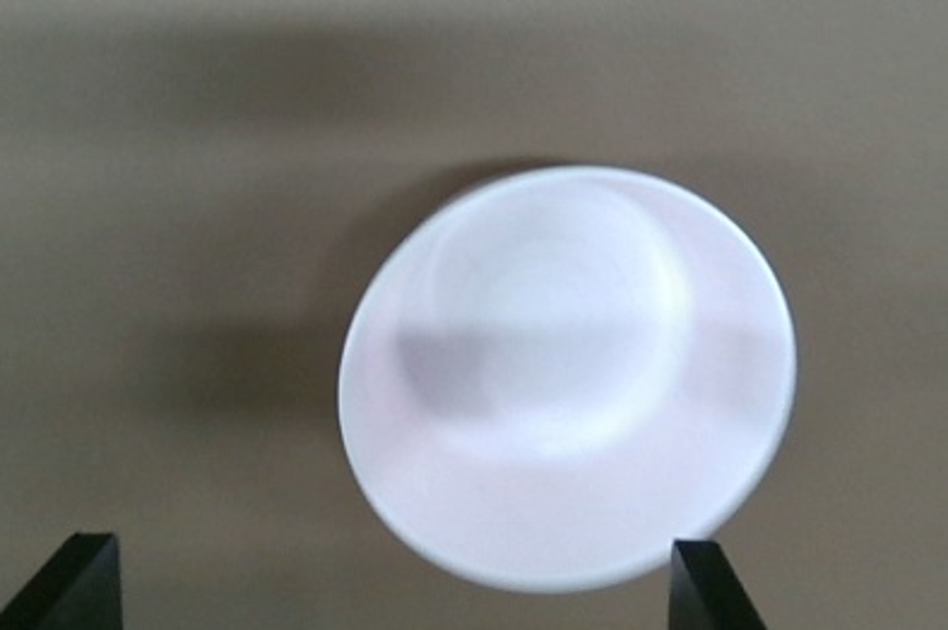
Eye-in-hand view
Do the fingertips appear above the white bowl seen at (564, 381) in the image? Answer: No.
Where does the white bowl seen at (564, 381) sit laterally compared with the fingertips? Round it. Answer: Right: 4 cm.
